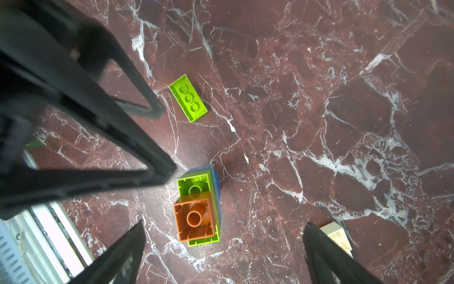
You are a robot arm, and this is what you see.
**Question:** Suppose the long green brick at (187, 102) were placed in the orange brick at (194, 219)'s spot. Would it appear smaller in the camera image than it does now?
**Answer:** no

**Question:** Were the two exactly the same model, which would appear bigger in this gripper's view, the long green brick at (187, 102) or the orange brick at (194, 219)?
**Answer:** the orange brick

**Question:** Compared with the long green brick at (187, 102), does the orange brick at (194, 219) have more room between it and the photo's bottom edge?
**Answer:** no

